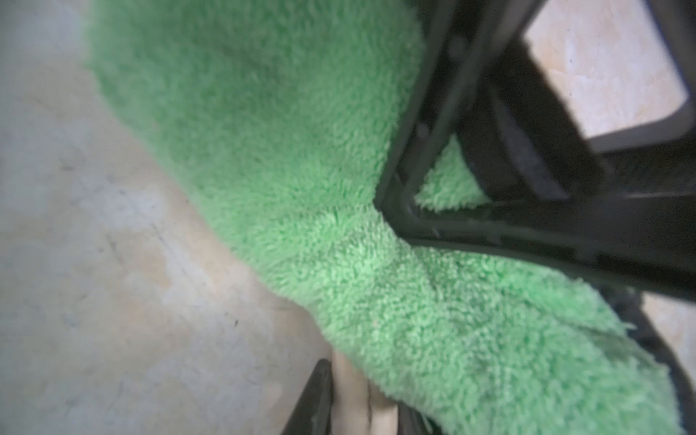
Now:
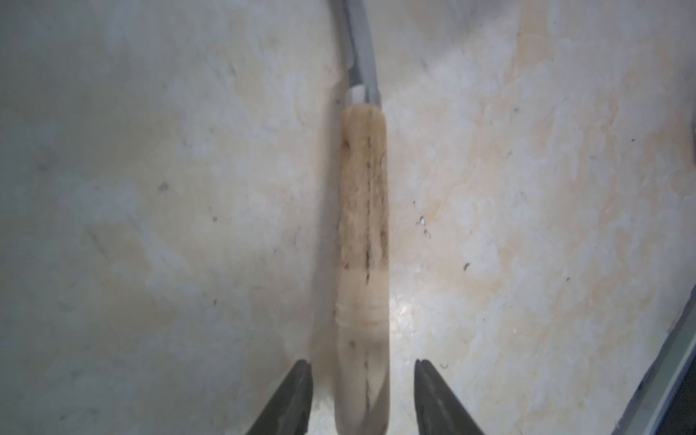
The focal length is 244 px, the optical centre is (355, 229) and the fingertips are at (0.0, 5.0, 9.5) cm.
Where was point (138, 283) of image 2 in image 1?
[155, 298]
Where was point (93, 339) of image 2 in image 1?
[97, 361]
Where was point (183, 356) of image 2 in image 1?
[196, 384]
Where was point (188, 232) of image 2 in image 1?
[213, 244]
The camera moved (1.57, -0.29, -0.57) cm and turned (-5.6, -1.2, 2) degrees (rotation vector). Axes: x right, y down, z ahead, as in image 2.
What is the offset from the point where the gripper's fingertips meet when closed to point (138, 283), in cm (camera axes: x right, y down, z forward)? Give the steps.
Match in image 1: (155, 298)
Lens distortion: small
Corrected for the turn = (155, 298) rotated by (5.6, 1.2, -2) degrees = (170, 278)
Shift in x = 170 − 138 = 32 px
Pixels from centre = 170 − 355 = -185 px
Depth = (focal length × move right − pixels from centre × move ahead) / shift = (244 × 1.57 − (-185) × (-0.57)) / 32 = (383.08 − 105.45) / 32 = 277.63 / 32 = 8.7 cm
Right of the camera = (x − centre x) × depth / focal length = (138 − 355) × 8.7 / 244 = -7.7 cm
Down from the camera = (y − centre y) × depth / focal length = (283 − 229) × 8.7 / 244 = 1.9 cm
From the fingertips = (right, down, depth) − fingertips = (-7.7, 1.9, 8.7) − (0.0, 5.0, 9.5) = (-7.7, -3.1, -0.8) cm
If I closed now, would that point be between the fingertips? no
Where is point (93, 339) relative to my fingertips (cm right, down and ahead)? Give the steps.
Match in image 1: (97, 361)
Lens distortion: small
Corrected for the turn = (97, 361) rotated by (5.6, 1.2, -2) degrees = (123, 337)
Shift in x = 123 − 93 = 30 px
Pixels from centre = 123 − 355 = -232 px
Depth = (focal length × move right − pixels from centre × move ahead) / shift = (244 × 1.57 − (-232) × (-0.57)) / 30 = (383.08 − 132.24) / 30 = 250.84 / 30 = 8.4 cm
Right of the camera ≈ -9.1 cm
Down from the camera ≈ 3.5 cm
From the fingertips = (right, down, depth) − fingertips = (-9.1, 3.5, 8.4) − (0.0, 5.0, 9.5) = (-9.1, -1.5, -1.1) cm
If I closed now, would that point be between the fingertips? no
